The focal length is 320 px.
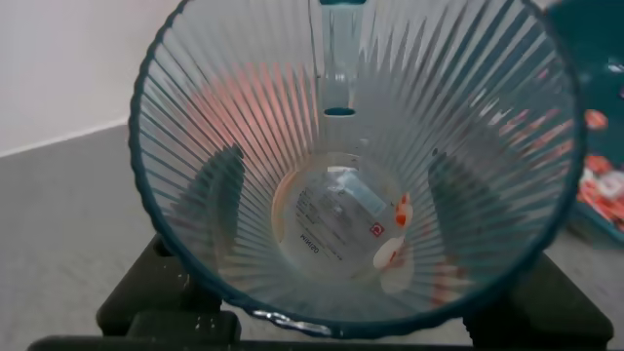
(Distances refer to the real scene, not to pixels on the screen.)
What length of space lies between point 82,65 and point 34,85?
0.260 feet

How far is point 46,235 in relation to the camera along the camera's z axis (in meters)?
0.409

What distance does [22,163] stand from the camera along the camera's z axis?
1.637ft

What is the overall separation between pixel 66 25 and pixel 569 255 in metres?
0.526

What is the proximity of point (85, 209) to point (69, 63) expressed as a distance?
0.183 metres

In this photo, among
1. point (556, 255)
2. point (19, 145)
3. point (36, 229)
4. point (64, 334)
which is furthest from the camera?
point (19, 145)

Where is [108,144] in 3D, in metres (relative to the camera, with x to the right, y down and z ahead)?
(-0.292, -0.044, 0.462)

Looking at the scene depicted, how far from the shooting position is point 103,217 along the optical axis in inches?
15.61

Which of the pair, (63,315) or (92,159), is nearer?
(63,315)

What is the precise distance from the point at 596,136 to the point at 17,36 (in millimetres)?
589

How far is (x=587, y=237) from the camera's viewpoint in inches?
9.34

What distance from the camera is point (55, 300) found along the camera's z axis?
0.357 metres

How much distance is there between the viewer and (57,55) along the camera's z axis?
1.203ft

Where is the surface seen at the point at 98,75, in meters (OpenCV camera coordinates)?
(-0.261, -0.124, 0.393)

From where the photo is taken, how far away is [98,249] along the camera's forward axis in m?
0.375

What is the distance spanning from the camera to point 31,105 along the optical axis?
0.426 metres

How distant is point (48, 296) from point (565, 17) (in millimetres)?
594

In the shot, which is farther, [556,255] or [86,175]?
[86,175]

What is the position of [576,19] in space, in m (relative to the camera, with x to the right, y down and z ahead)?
(0.229, -0.131, 0.264)

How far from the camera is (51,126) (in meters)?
0.460

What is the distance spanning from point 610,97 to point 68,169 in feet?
2.149

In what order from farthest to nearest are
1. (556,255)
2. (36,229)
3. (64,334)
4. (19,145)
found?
(19,145), (36,229), (64,334), (556,255)
